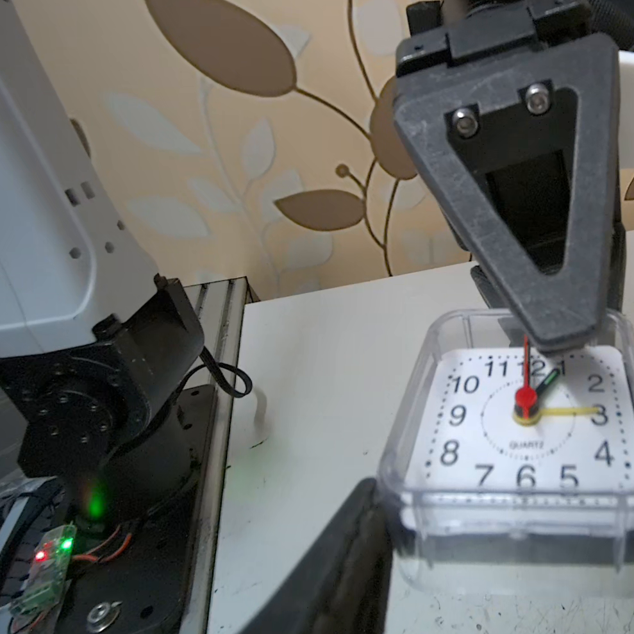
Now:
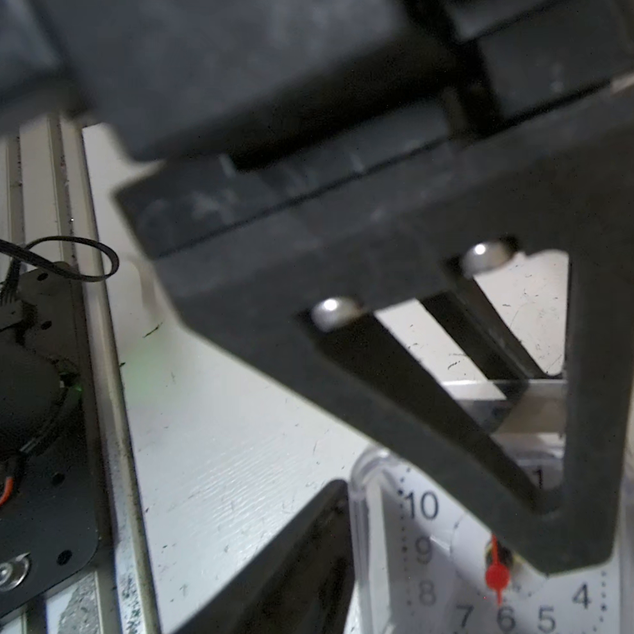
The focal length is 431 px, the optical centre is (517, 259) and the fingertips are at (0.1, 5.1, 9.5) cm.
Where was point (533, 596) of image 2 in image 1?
[556, 453]
